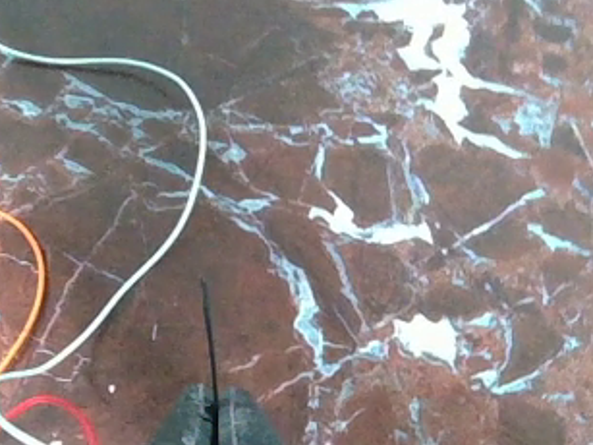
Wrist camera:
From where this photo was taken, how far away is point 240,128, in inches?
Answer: About 11.3 in.
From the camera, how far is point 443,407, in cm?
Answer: About 23.4 cm.
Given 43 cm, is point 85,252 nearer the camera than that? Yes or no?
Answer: Yes.
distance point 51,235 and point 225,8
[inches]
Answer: About 4.7 in.
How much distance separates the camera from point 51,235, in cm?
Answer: About 26.3 cm.
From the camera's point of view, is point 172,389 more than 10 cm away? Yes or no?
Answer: Yes.
